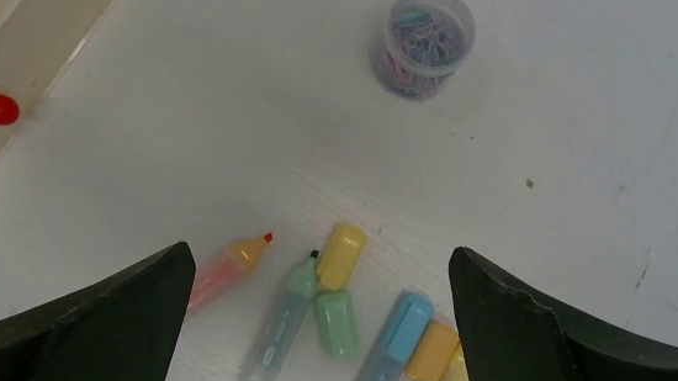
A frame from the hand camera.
(1) How far left/right must the TCP travel to sit in line with the clip jar at (427, 38)?
Solution: Something like 61mm to the right.
(2) right shift needed to reach the blue highlighter at (377, 376)?
Solution: yes
(3) In gripper-forward terms, how far away is the clip jar at (427, 38) from the tips?
Solution: 198mm.
(4) Please estimate how far the blue highlighter at (377, 376) lies ahead of the gripper tips along its pointing axis.
Solution: Looks like 35mm.
